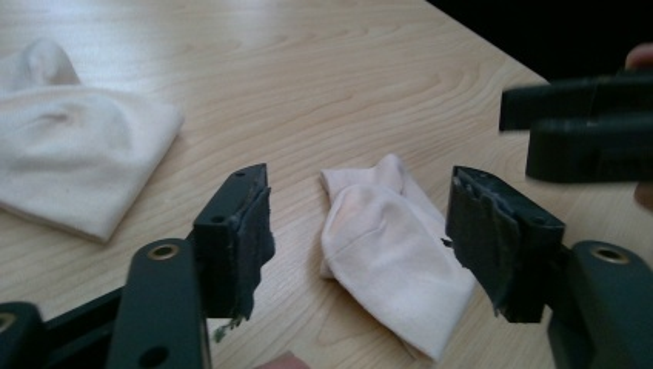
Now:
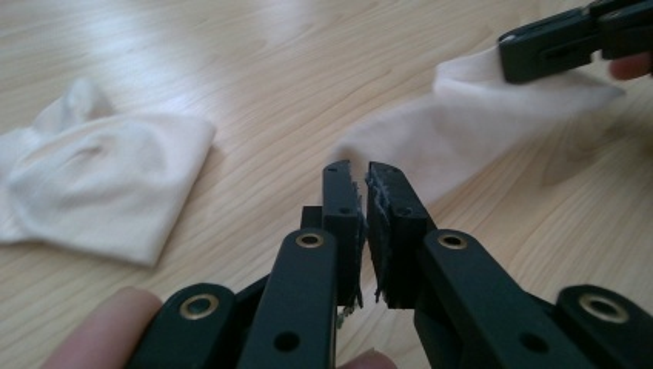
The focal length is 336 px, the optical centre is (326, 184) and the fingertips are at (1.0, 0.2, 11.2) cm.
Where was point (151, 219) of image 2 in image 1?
[111, 195]
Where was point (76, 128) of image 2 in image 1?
[35, 90]
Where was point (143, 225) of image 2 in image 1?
[102, 199]
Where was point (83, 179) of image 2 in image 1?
[45, 144]
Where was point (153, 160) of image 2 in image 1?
[120, 138]
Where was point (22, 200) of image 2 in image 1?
out of view
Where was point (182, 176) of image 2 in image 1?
[147, 158]
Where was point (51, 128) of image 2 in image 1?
[4, 84]
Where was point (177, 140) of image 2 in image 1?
[146, 123]
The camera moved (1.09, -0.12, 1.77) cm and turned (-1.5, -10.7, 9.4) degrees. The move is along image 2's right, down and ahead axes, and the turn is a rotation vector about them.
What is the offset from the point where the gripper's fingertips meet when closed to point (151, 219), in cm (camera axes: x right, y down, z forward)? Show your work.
Same point in image 1: (111, 195)
Lens distortion: small
Without the rotation = (111, 195) rotated by (1.5, 10.7, -9.4) degrees = (194, 212)
Disparity in x = 194 - 151 = 43 px
Pixels from centre = 194 - 326 = -132 px
Depth = (focal length * move right - pixels from centre * move ahead) / disparity = (336 * 1.09 - (-132) * 1.77) / 43 = (366.24 - (-233.64)) / 43 = 599.88 / 43 = 14.0 cm
Right of the camera = (x - centre x) * depth / focal length = (151 - 326) * 14.0 / 336 = -7.3 cm
Down from the camera = (y - centre y) * depth / focal length = (219 - 184) * 14.0 / 336 = 1.5 cm
Offset = (right, down, depth) - fingertips = (-7.3, 1.5, 14.0) - (1.0, 0.2, 11.2) = (-8.3, 1.3, 2.8) cm
Between the fingers? no
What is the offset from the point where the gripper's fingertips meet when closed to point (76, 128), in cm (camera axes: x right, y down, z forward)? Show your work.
Same point in image 1: (35, 90)
Lens distortion: small
Without the rotation = (35, 90) rotated by (1.5, 10.7, -9.4) degrees = (119, 131)
Disparity in x = 119 - 76 = 43 px
Pixels from centre = 119 - 326 = -207 px
Depth = (focal length * move right - pixels from centre * move ahead) / disparity = (336 * 1.09 - (-207) * 1.77) / 43 = (366.24 - (-366.39)) / 43 = 732.63 / 43 = 17.0 cm
Right of the camera ~ -12.8 cm
Down from the camera ~ -2.9 cm
Offset = (right, down, depth) - fingertips = (-12.8, -2.9, 17.0) - (1.0, 0.2, 11.2) = (-13.8, -3.1, 5.8) cm
Between the fingers? no
